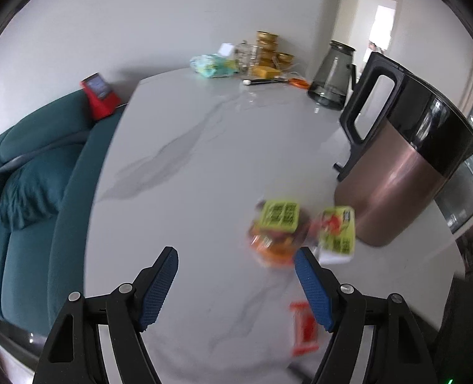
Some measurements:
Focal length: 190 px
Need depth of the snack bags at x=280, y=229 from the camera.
17.3 cm

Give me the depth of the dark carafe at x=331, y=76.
48.3 cm

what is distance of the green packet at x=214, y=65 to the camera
55.4 cm

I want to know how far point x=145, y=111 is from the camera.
41.1 cm

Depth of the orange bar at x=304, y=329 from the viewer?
14.8 cm

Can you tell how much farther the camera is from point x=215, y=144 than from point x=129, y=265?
15.4 cm

